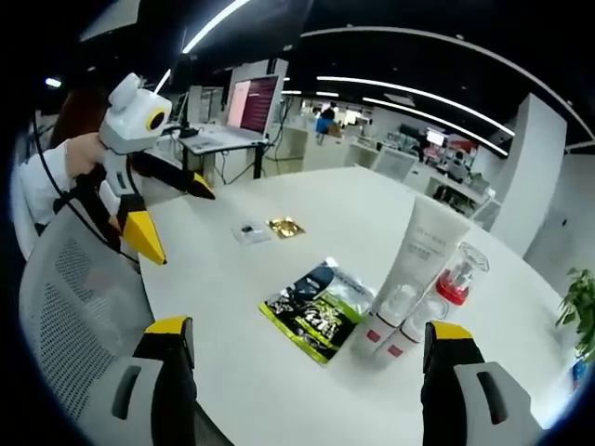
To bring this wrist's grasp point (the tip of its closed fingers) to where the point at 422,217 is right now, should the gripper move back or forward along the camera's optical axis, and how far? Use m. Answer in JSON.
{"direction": "forward", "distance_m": 0.034}

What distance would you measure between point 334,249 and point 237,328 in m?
0.243

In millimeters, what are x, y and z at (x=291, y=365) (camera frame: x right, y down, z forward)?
(-20, 154, 188)

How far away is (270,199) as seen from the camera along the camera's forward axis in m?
0.541

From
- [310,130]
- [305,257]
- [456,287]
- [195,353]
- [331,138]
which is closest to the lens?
[456,287]

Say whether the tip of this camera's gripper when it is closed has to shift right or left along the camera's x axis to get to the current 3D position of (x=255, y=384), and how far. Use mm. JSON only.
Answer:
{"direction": "left", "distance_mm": 69}

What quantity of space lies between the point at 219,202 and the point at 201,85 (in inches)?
195.57

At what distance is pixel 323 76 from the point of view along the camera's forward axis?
3965 millimetres

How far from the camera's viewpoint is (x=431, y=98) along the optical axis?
325.7 centimetres

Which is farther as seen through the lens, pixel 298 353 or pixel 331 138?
pixel 331 138

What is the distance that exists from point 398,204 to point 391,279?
59.1 cm

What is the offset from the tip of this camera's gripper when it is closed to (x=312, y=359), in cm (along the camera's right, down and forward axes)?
(-0.6, 9.6, 7.1)

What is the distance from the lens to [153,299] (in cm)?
20.9

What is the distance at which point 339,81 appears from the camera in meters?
4.107

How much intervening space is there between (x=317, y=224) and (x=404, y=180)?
183.5cm

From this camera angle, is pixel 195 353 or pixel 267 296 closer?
pixel 195 353

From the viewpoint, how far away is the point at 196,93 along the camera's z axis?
327.1cm

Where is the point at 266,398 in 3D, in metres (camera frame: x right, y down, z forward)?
(-0.044, 0.175, 0.148)

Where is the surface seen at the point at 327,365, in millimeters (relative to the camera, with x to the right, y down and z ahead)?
(23, 159, 193)

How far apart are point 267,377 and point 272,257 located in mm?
208

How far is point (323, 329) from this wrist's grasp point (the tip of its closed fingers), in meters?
0.130

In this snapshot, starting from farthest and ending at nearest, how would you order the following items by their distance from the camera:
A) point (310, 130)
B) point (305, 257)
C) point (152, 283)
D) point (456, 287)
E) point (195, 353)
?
point (310, 130), point (305, 257), point (152, 283), point (195, 353), point (456, 287)

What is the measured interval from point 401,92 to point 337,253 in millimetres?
5378

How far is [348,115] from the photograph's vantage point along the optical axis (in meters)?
4.658

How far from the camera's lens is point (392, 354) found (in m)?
0.168

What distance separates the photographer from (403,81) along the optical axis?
10.418 ft

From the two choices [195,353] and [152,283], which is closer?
[195,353]
